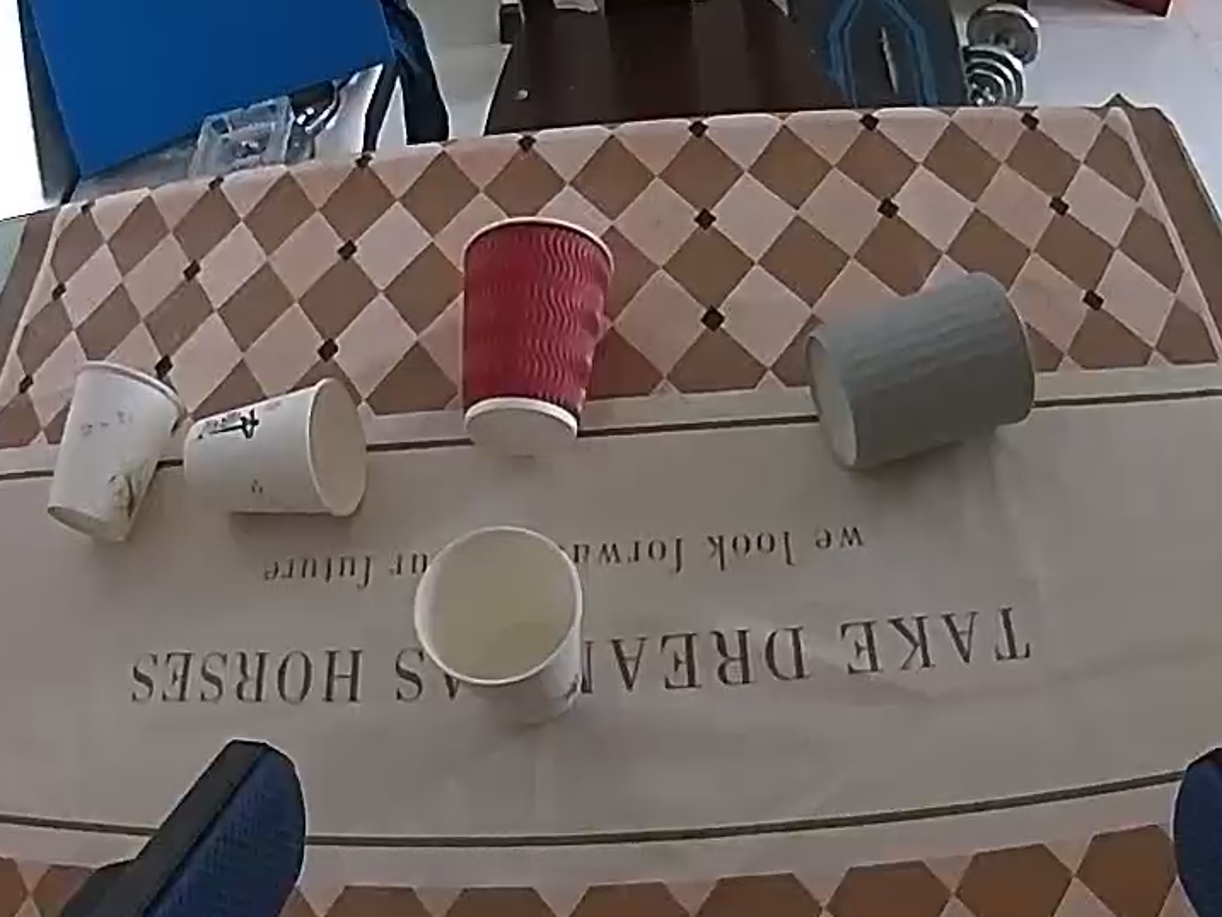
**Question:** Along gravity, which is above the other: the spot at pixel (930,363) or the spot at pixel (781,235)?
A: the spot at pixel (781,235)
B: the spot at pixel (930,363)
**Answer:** B

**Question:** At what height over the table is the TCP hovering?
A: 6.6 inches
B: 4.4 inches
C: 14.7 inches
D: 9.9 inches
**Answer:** C

